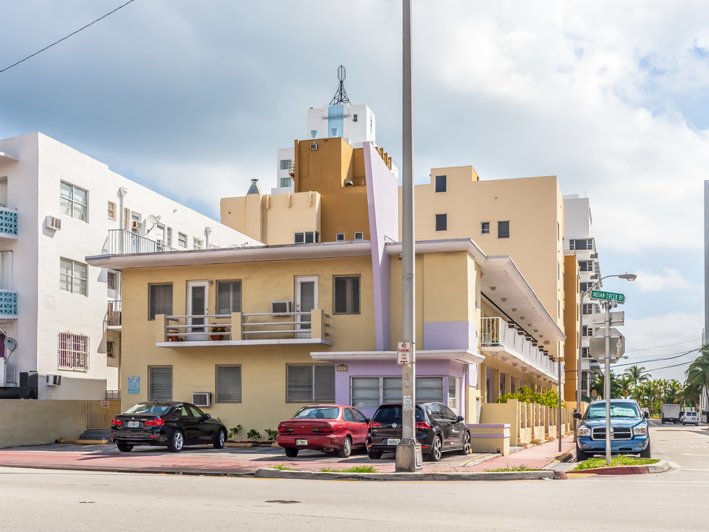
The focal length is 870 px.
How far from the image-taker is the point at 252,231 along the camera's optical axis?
54413 millimetres

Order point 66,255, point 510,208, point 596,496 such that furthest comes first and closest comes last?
point 510,208 > point 66,255 > point 596,496

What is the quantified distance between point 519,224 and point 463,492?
44300mm

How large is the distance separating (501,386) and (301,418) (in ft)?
60.8

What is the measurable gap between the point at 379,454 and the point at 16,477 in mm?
9135

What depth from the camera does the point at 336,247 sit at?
28.6 metres

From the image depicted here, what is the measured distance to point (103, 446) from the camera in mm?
28989

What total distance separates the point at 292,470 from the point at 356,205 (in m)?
32.9

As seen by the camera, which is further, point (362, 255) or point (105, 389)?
point (105, 389)

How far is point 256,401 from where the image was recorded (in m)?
29.9

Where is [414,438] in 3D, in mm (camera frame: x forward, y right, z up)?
(18205, 1251, -3592)

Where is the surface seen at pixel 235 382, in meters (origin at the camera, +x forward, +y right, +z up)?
(30.45, -4.16, -4.05)

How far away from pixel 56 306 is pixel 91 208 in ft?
15.4

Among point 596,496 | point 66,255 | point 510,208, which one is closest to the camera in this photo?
point 596,496

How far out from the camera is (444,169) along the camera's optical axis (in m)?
61.1

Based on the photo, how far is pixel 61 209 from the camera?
112 ft

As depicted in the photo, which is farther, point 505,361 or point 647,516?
point 505,361

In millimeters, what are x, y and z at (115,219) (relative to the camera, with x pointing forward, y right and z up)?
(37848, -10326, 1999)

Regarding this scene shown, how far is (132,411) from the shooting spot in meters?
25.6

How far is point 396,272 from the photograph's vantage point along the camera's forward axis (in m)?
28.6

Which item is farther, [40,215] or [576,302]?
[576,302]

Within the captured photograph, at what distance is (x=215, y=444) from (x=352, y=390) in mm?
4660

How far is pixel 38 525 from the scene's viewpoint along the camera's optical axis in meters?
9.73
